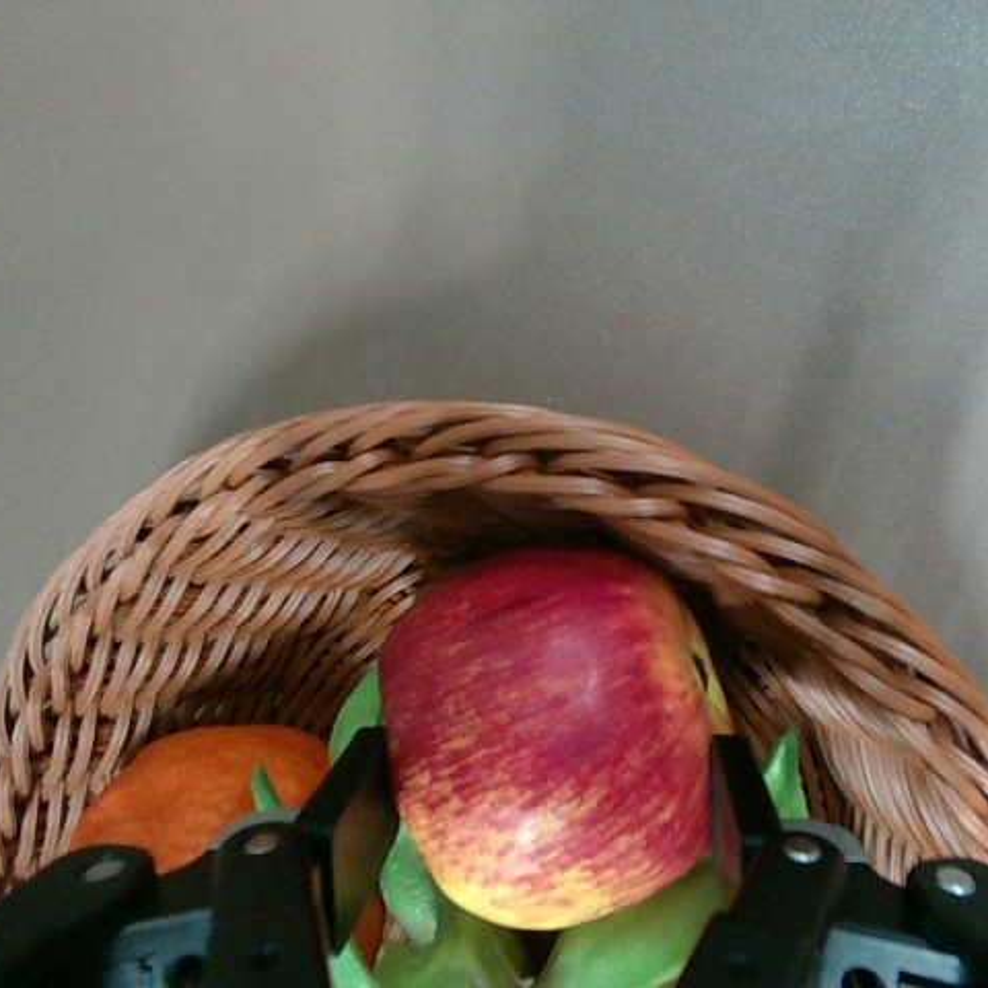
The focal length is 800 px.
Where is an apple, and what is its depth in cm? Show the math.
Location: (552, 694)
Edge pixels: (492, 556), (615, 910)
Size in the image = √((615 - 492)² + (910 - 556)²) = 375 px
Actual size ≈ 6.8 cm
Distance = focal length × actual size / size in the image = 800 × 6.8 / 375 = 14.5 cm
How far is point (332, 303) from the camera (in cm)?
21.2
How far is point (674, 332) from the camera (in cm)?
19.8
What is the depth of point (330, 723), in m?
0.218
